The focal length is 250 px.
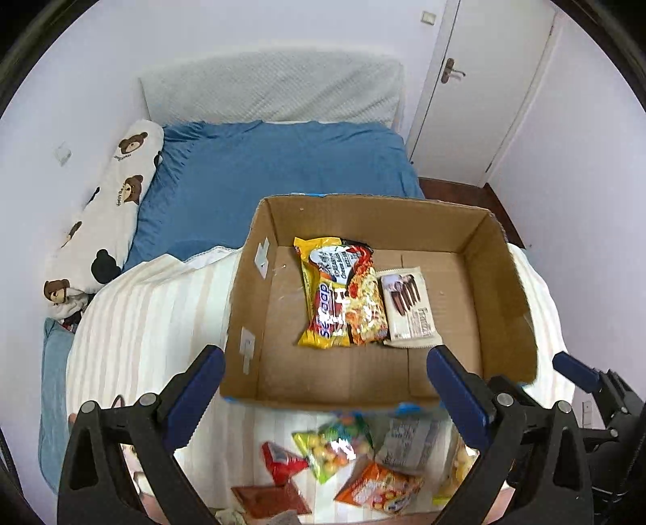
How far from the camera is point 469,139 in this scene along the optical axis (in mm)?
1475

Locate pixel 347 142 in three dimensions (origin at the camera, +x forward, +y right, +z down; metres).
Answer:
(1.179, 0.110, -0.659)

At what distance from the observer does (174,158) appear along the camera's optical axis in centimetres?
99.7

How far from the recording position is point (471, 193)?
5.979ft

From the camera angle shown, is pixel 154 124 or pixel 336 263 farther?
pixel 154 124

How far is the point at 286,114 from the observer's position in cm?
124.8

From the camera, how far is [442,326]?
1.122 feet

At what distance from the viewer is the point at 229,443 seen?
222 mm

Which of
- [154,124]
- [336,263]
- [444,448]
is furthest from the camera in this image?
[154,124]

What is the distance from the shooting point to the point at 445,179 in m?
1.863

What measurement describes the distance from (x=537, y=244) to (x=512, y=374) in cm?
173.0

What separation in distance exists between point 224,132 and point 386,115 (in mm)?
978

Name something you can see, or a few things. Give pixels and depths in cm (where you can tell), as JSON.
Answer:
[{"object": "open cardboard box", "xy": [250, 283], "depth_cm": 28.4}, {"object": "yellow noodle pack", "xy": [323, 299], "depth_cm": 31.4}, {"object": "bear-print pillow", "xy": [109, 218]}, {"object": "blanket", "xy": [154, 323], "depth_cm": 28.1}, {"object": "blue sheet", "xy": [283, 162], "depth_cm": 105.5}, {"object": "orange noodle pack", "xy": [365, 303], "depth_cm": 32.3}]

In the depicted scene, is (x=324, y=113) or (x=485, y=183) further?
(x=485, y=183)

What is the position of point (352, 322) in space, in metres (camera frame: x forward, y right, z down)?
(0.310, 0.034, 0.070)

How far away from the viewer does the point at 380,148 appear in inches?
46.21

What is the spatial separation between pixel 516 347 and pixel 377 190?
2.900 feet

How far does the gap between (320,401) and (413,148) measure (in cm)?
183.3
